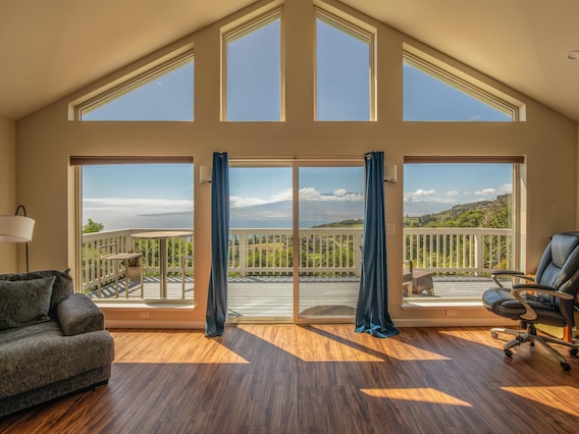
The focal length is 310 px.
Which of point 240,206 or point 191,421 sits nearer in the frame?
point 191,421

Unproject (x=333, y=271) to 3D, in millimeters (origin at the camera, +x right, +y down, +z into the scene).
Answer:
(543, 662, 3751)

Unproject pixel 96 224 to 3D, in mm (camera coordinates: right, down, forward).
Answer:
(-2336, 92, 3827)

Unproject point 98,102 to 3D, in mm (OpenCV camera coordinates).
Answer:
(-2256, -1357, 3735)

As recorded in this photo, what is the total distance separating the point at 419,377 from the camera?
2448 mm

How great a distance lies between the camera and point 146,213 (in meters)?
3.79

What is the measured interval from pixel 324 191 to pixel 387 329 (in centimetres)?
171

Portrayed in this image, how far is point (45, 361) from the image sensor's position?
2141 millimetres

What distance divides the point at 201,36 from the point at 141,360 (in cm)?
349

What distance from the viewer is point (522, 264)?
3.58m

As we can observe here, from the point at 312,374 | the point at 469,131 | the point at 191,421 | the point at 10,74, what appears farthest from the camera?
the point at 469,131

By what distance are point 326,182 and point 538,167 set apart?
2.46 m

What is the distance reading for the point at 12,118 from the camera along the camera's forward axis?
11.8ft

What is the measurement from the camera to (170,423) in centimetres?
198

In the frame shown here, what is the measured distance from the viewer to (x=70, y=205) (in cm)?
370

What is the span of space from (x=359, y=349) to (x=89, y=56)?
3959 millimetres

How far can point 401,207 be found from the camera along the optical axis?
3.58 m

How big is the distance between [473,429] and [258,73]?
12.6 ft

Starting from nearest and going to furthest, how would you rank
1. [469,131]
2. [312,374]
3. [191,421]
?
[191,421] → [312,374] → [469,131]

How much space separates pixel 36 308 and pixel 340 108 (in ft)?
11.7

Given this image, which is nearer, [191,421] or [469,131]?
[191,421]

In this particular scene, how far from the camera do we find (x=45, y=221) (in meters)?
3.63
